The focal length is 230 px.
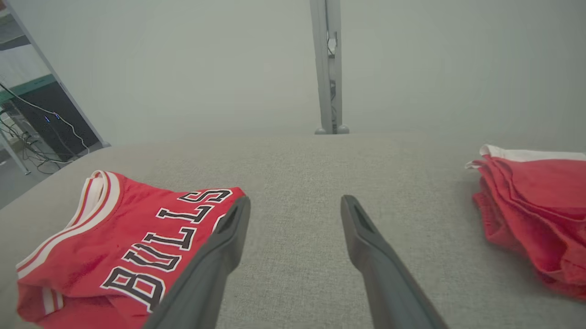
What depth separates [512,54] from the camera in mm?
516

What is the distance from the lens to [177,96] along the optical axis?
0.77 meters

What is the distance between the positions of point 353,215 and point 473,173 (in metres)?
0.28

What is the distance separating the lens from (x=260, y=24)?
59.5 centimetres

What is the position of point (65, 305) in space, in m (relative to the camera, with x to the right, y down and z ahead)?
(-0.235, 0.130, 0.221)

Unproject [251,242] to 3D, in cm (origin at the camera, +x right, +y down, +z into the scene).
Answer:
(-4.5, 6.8, 24.8)

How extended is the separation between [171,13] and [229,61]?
19.5cm

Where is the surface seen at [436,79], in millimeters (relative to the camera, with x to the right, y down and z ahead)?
(386, -270, 589)

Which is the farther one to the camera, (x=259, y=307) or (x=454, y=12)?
(x=454, y=12)

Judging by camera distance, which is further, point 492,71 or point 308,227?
point 492,71

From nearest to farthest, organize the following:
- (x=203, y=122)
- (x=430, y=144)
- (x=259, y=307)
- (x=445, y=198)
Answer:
(x=259, y=307), (x=445, y=198), (x=430, y=144), (x=203, y=122)

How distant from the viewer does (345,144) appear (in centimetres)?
39.4

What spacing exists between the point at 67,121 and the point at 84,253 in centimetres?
161.3

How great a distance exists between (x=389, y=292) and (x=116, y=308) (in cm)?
23.4

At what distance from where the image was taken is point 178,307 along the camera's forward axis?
6.0 centimetres

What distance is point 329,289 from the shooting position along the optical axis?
19.8cm

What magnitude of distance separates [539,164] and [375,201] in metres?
0.17

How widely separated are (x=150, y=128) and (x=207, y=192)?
778 millimetres

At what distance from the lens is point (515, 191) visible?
0.20 metres

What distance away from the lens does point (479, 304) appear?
17.2 cm

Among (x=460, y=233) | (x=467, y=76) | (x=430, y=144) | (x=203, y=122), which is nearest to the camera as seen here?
(x=460, y=233)

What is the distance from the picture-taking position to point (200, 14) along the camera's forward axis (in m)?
0.61

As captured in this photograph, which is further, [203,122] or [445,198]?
[203,122]
